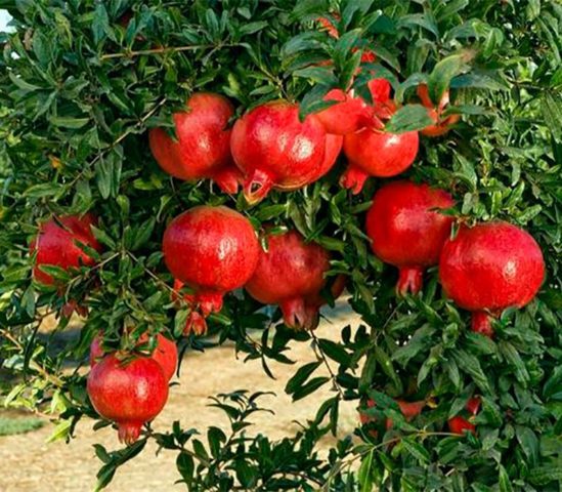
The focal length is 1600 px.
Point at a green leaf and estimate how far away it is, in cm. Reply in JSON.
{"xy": [408, 119], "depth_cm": 135.4}
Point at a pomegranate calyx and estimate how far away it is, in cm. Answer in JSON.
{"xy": [257, 187], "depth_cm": 143.6}
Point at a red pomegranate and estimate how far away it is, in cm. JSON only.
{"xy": [210, 254], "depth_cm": 147.4}
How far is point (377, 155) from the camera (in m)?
1.452
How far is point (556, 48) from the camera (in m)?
1.577
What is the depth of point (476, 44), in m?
1.438
